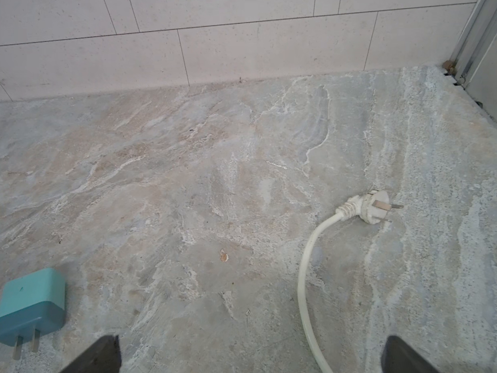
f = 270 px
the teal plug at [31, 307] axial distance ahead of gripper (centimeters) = 9.5
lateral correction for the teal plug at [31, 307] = left
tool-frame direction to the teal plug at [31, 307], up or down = down
